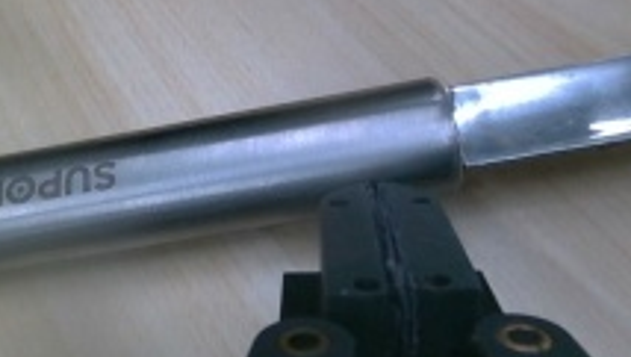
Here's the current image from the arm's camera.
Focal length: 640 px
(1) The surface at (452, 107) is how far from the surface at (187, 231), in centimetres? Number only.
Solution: 5.1
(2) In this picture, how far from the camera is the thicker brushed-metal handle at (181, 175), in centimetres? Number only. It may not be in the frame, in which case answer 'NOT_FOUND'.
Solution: 11.2
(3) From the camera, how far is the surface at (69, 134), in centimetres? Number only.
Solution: 13.7
